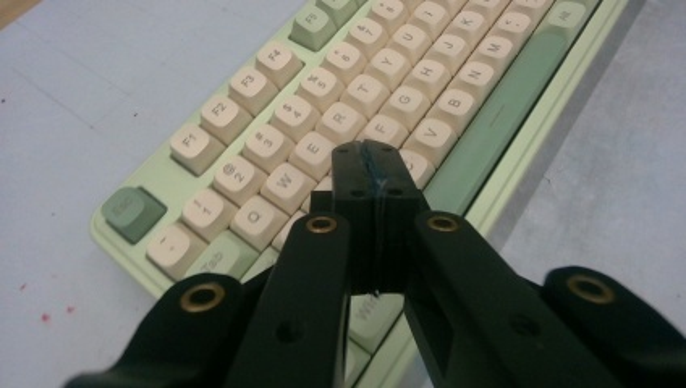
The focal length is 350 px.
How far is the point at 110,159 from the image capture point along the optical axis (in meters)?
0.203

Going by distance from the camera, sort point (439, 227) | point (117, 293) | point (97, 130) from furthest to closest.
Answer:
1. point (97, 130)
2. point (117, 293)
3. point (439, 227)

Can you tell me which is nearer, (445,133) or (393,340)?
(393,340)

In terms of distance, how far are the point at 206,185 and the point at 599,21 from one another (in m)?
0.204

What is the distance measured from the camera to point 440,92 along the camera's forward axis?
16.2cm

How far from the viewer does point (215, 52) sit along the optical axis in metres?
0.231

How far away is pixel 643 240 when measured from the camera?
0.477ft

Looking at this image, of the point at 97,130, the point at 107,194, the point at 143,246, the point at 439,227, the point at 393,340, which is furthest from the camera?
the point at 97,130

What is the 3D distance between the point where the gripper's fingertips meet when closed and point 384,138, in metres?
0.047

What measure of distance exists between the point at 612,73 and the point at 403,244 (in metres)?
0.176

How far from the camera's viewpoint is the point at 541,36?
0.164 m

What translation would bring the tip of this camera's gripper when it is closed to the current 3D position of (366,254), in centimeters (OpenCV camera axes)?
(0.1, 2.0, -1.9)

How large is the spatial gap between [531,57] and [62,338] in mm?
250

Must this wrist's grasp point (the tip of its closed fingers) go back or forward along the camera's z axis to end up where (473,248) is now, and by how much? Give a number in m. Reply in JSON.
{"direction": "back", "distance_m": 0.037}

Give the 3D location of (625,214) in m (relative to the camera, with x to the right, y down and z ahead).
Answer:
(0.122, 0.008, 0.151)

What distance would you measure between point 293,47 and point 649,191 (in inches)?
7.05

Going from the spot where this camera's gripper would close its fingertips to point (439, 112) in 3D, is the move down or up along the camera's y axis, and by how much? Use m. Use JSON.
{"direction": "up", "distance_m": 0.031}

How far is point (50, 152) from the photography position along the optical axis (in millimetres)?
211

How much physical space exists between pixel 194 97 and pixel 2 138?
0.418ft

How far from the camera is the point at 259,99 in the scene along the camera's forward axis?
0.162 metres

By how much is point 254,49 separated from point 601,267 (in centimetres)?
22.2

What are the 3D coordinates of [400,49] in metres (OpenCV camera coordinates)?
(0.028, -0.070, 0.170)

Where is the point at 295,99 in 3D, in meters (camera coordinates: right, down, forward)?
(-0.022, -0.043, 0.157)

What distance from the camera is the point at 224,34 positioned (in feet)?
0.780

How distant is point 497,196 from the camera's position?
0.463 feet

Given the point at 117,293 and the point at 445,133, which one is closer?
the point at 445,133

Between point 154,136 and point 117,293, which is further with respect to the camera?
point 154,136
